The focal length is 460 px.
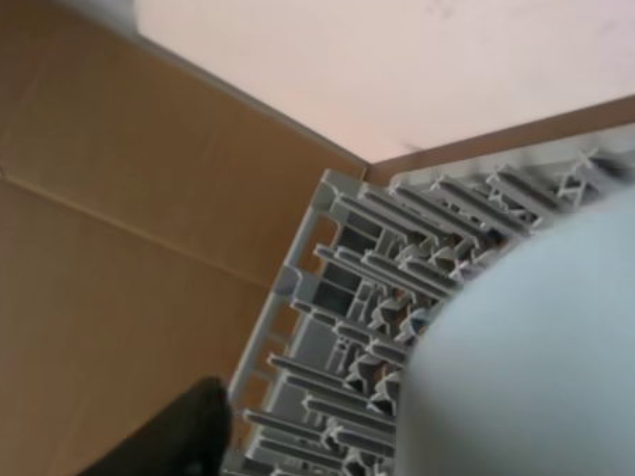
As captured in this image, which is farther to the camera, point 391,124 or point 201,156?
point 201,156

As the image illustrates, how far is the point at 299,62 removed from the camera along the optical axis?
460 millimetres

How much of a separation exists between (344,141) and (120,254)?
12.48 inches

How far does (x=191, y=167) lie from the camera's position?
0.58 m

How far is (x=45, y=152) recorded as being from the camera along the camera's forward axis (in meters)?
0.53

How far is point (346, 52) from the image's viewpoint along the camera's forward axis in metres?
0.40

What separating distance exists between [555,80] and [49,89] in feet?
1.70

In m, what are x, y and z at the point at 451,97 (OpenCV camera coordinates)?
(0.117, -0.122, 0.393)

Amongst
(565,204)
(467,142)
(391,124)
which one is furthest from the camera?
(391,124)

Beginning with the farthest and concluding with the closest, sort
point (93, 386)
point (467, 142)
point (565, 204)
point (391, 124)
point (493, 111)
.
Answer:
point (93, 386), point (391, 124), point (467, 142), point (493, 111), point (565, 204)

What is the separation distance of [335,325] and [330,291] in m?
0.06

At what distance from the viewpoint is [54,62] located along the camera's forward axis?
1.719 feet

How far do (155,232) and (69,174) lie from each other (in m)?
0.12

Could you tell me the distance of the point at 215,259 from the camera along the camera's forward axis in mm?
596

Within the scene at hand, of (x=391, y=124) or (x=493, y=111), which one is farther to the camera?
(x=391, y=124)

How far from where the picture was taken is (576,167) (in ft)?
0.83

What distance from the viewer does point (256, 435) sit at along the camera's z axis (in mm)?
440

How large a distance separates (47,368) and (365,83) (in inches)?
19.15

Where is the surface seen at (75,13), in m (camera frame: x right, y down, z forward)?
(-0.276, -0.257, 0.528)

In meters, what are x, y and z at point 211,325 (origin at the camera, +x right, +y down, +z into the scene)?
(-0.138, 0.114, 0.600)

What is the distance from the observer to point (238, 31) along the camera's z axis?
45.1cm

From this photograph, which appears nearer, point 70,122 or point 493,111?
point 493,111

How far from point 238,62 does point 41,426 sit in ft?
1.59
